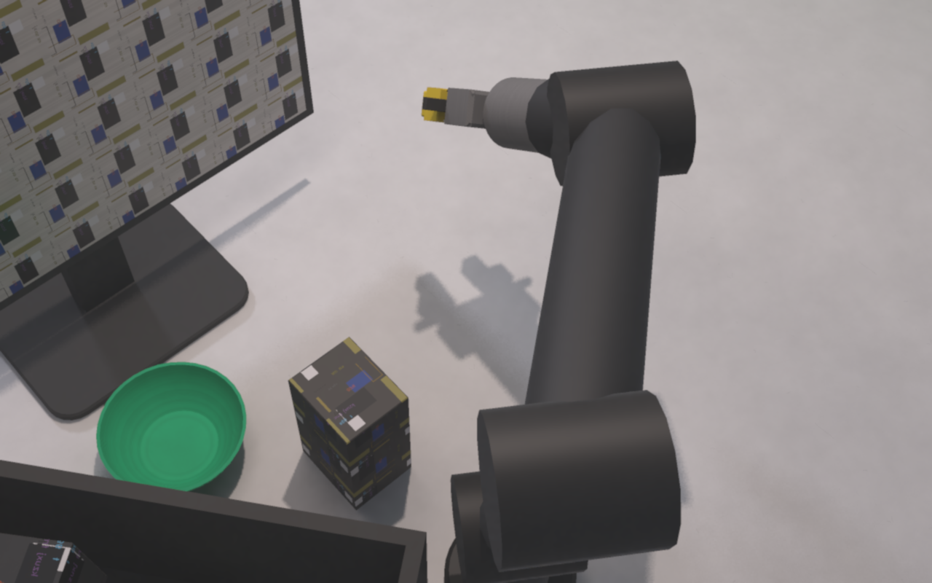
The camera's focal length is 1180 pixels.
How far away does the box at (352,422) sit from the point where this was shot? about 93.7 cm
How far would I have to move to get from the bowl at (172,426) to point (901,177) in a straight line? about 79.6 cm
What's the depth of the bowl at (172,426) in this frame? about 107.2 cm
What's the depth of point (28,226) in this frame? about 98.7 cm
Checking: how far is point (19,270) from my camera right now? about 101.3 cm
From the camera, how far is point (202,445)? about 106.2 cm
